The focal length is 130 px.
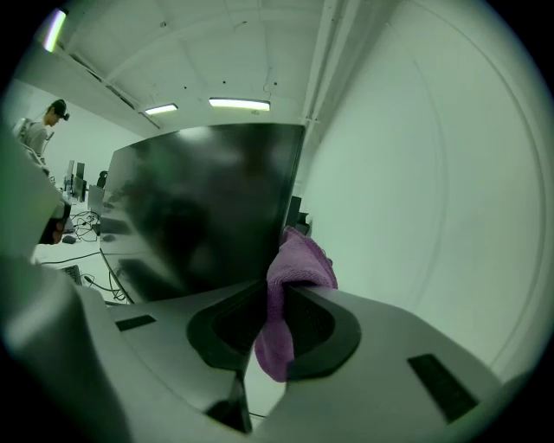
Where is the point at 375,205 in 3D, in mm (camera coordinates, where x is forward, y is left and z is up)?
(616, -537, 64)

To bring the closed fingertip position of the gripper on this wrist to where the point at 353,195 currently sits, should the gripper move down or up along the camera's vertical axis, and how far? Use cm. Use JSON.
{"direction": "up", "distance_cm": 21.0}

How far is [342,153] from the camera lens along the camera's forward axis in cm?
123.3

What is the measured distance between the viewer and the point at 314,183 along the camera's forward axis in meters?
2.332

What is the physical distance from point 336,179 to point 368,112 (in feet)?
2.367

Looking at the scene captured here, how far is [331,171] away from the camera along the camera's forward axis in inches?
59.41

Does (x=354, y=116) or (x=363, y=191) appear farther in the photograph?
(x=354, y=116)

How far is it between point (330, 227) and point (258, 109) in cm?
250.2

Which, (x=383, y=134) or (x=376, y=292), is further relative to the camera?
(x=383, y=134)

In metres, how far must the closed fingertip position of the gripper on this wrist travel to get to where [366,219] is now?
0.789

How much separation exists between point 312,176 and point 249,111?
2.195 m

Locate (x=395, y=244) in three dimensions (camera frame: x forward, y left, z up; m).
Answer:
(0.424, -0.486, -0.112)

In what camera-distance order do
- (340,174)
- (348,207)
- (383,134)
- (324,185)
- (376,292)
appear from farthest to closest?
(324,185)
(340,174)
(348,207)
(383,134)
(376,292)

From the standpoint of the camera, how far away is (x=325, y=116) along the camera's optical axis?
2.122 m

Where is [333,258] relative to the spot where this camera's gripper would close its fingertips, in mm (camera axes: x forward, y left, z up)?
(886, -471, -282)

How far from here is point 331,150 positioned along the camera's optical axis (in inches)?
64.67

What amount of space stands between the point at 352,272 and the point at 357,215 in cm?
36.2

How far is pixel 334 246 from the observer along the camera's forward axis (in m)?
1.028

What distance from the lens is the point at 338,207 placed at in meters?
1.138

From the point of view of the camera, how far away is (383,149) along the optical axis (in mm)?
571

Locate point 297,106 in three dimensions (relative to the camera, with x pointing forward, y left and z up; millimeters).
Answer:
(2249, -431, 2314)

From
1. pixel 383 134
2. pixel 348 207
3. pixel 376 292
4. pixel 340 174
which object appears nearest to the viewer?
pixel 376 292

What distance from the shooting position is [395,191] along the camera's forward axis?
0.467 m

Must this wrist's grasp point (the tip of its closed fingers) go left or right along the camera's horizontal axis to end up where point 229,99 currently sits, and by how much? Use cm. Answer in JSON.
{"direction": "left", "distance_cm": 81.4}

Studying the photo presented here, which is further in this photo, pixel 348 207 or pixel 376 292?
pixel 348 207

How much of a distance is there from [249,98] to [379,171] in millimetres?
3061

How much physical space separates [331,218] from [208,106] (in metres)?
3.918
